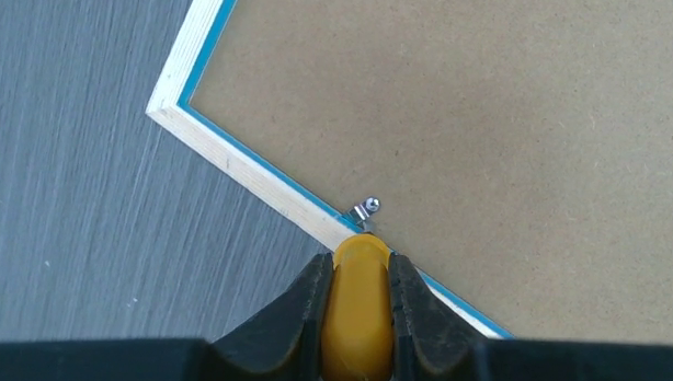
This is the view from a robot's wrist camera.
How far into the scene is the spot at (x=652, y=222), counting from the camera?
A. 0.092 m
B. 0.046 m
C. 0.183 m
C
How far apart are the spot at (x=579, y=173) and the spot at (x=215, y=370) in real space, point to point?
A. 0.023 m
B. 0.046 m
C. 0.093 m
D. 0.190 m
D
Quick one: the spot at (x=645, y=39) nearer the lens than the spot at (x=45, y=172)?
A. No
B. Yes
B
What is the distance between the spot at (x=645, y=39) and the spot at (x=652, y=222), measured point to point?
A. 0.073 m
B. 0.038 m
A
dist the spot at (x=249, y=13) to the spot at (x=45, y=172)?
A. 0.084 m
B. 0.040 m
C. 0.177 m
C
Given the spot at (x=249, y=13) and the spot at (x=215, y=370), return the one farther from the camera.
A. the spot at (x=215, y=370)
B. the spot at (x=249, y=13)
B
